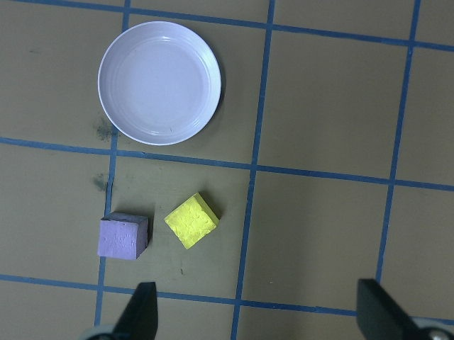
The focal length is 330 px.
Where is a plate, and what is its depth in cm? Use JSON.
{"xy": [159, 74], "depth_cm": 55.0}
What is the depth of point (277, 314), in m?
0.574
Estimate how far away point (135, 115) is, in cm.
55.2
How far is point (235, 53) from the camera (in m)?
0.553
